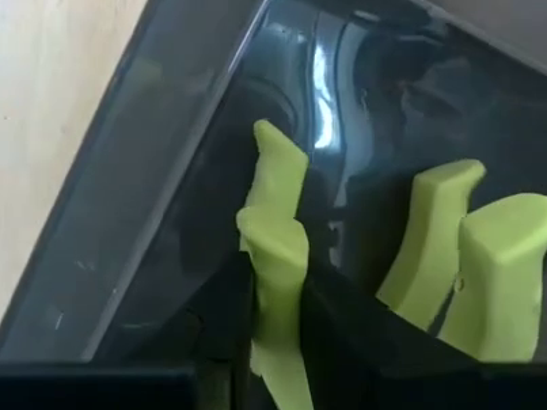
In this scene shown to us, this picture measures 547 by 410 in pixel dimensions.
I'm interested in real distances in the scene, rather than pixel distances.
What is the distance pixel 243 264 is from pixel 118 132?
6.8 centimetres

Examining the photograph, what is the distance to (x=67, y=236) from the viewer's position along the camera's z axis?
0.14 metres

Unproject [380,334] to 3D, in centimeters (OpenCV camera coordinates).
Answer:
(1.6, 1.9, 6.8)

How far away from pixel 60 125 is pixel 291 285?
9.3 centimetres

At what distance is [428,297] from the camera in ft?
0.43

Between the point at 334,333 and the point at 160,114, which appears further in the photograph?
the point at 160,114

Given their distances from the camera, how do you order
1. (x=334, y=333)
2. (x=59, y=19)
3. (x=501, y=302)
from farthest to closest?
(x=59, y=19) > (x=501, y=302) > (x=334, y=333)

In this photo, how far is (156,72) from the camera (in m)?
0.14

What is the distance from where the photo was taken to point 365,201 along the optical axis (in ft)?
0.49

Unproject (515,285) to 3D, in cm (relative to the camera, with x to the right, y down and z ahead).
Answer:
(5.2, 1.8, 10.1)

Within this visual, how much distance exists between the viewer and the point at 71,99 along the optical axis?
0.442ft

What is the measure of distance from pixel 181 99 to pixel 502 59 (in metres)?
0.10

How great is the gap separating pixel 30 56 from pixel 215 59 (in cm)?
5.9

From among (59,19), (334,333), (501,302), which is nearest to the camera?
(334,333)

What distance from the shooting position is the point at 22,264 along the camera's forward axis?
142 mm

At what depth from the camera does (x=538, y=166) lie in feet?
0.49

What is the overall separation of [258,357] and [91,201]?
0.250 feet

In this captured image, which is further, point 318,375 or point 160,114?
point 160,114

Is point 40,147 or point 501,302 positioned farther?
point 40,147

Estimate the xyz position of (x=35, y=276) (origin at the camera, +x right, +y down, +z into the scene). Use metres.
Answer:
(-0.081, 0.024, 0.142)

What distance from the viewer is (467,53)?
143 mm

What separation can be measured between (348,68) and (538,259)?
0.07 meters

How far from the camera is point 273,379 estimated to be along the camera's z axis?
107 millimetres
